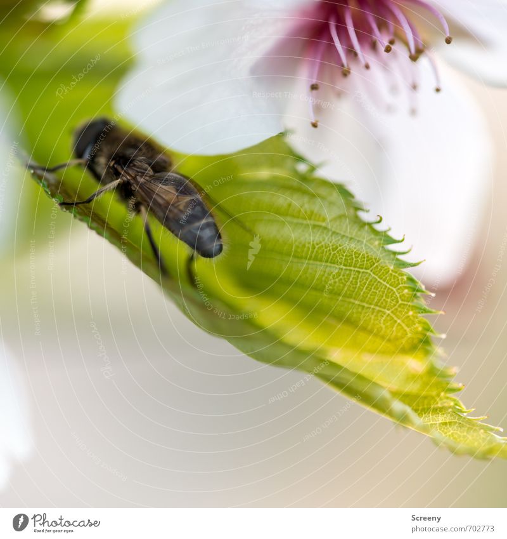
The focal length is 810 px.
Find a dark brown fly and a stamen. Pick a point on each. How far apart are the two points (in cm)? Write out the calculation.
Dark brown fly: at (144, 185), depth: about 4.9 cm
Stamen: at (315, 80), depth: about 5.7 cm
Offset across the image: about 1.4 cm
Depth offset = 5.7 - 4.9 = 0.8 cm
Total distance = sqrt(offset across the image^2 + depth offset^2) = sqrt(1.4^2 + 0.8^2) = 1.6 cm
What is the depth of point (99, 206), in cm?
4.9
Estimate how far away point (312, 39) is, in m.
0.056
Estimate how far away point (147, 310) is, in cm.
5.7
